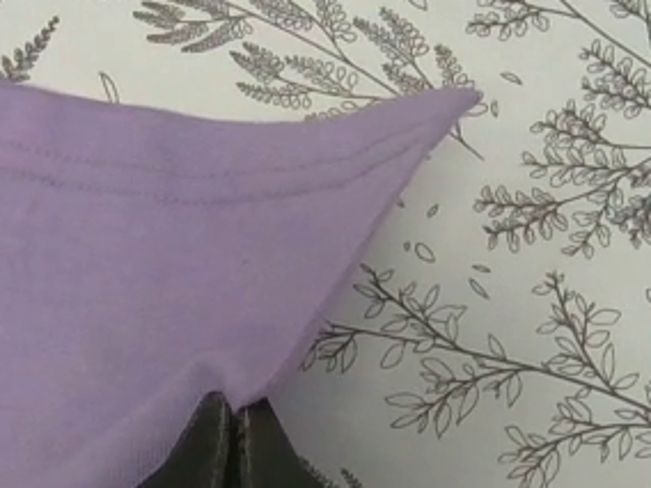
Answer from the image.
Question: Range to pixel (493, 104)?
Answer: 8.3 inches.

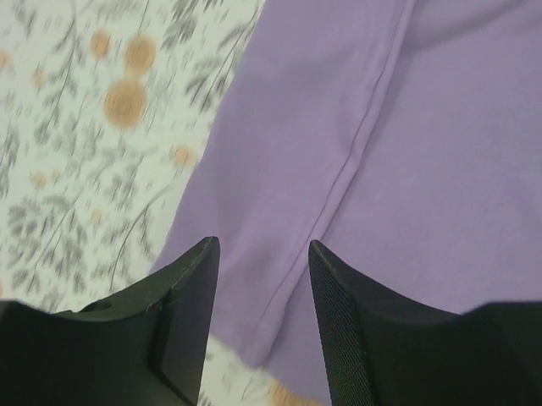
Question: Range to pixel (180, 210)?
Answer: 10.1 inches.

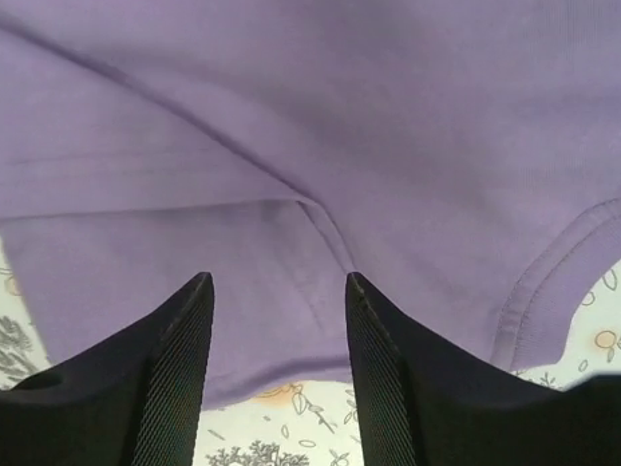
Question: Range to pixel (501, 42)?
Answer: 6.6 inches.

